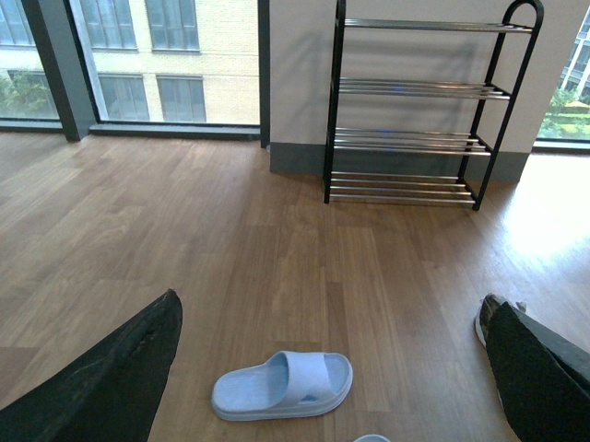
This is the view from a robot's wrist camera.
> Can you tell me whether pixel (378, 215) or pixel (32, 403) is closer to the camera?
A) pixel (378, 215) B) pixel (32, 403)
B) pixel (32, 403)
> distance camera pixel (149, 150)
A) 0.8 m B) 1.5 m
B) 1.5 m
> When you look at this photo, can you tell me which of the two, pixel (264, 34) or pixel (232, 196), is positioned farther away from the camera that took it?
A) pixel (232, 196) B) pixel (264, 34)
B) pixel (264, 34)
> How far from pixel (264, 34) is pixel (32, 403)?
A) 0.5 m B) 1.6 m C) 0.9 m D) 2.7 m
B) 1.6 m
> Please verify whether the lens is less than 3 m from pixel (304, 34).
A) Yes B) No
A) Yes
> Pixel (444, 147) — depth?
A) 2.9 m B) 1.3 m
B) 1.3 m
